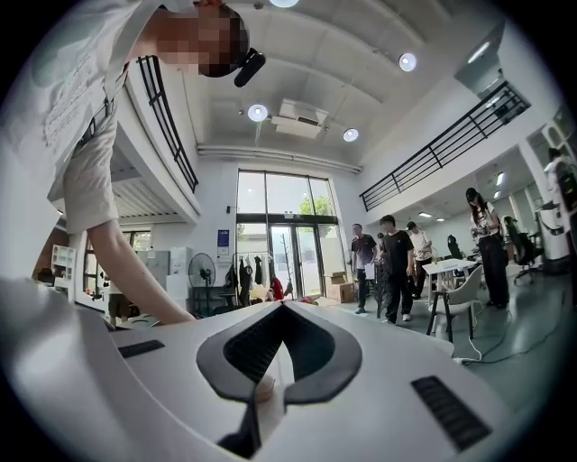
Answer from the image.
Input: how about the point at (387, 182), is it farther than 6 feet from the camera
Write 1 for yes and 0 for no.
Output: 1
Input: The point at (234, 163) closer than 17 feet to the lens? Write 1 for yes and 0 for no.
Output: 1
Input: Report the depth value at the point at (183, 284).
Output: 7.8 feet
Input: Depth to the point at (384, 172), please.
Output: 12.6 feet
